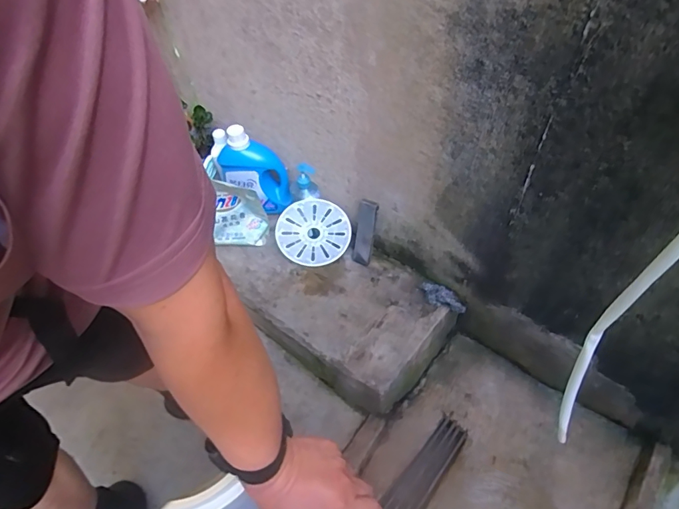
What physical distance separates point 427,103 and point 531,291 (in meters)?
0.498

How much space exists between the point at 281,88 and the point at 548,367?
39.21 inches

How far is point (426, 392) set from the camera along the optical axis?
1.175 m

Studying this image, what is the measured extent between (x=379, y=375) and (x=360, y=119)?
24.01 inches

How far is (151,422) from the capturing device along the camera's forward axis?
46.43 inches

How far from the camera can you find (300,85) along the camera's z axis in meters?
1.053

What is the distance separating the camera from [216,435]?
14.75 inches

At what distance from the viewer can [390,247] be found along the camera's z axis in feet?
4.018

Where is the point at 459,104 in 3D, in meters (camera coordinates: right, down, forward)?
(0.232, -0.287, 0.805)

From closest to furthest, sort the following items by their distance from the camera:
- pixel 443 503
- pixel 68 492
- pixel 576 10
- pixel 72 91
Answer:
pixel 72 91
pixel 576 10
pixel 68 492
pixel 443 503

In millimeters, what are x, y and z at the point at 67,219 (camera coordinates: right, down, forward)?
(-128, -17, 215)

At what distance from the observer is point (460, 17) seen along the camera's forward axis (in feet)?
2.297

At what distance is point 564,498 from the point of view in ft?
3.216

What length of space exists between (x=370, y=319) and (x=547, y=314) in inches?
17.30

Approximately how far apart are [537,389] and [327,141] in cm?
87.5

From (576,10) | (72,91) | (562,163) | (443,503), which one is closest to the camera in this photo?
(72,91)

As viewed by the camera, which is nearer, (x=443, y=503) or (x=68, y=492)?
(x=68, y=492)

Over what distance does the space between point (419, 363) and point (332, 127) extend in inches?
25.63

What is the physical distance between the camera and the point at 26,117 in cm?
18.2

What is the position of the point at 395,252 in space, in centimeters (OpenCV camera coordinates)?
(16.4, -0.5, 122.5)

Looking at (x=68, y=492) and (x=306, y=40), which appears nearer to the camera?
(x=68, y=492)

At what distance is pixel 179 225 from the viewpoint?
251 millimetres

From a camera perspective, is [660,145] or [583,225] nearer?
[660,145]
